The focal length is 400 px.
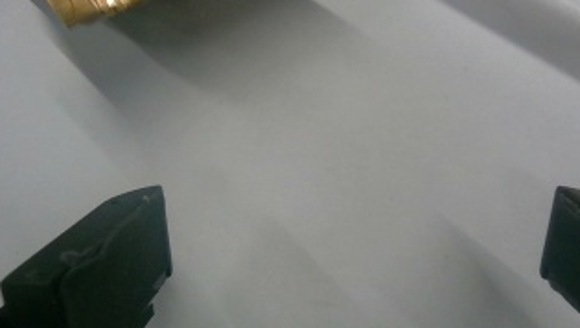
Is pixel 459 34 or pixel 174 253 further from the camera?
pixel 459 34

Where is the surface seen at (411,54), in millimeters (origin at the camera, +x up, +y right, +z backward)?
(43, 48, -155)

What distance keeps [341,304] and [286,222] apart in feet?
0.101

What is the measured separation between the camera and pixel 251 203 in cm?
13.1

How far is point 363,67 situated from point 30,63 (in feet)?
0.425

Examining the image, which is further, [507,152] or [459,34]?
[459,34]

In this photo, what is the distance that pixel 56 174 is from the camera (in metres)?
0.141

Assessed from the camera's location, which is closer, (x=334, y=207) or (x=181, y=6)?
(x=334, y=207)

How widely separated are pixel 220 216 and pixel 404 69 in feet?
0.288

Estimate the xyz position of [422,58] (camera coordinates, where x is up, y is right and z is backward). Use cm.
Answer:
(4.1, 5.2, -15.4)

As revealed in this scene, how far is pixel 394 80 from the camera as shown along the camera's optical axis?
0.493 feet

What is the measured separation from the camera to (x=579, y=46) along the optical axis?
151 mm

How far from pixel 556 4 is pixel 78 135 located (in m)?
0.195

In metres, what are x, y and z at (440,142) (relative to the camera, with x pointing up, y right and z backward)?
(0.007, 0.053, -0.137)

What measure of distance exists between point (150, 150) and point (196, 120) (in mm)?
19

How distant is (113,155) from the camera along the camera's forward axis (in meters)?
0.143

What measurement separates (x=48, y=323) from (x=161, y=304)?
0.064m

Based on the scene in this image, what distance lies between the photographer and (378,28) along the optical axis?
16.2cm

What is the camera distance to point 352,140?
140 mm

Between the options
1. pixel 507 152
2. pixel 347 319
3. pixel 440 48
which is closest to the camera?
pixel 347 319

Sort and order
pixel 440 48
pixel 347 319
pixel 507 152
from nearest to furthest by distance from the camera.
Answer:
1. pixel 347 319
2. pixel 507 152
3. pixel 440 48

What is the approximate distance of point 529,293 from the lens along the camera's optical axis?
0.112m

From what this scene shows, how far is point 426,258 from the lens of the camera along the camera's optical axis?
4.70 inches
